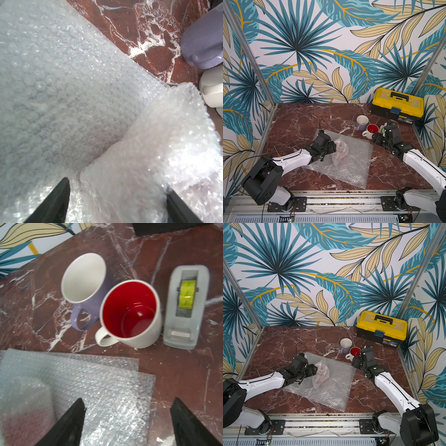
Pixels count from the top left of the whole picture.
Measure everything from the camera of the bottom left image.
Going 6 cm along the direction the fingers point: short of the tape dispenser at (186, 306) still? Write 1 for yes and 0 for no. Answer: 1
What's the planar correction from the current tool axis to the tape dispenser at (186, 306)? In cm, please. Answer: Right by 8.4 cm / up by 4.0 cm
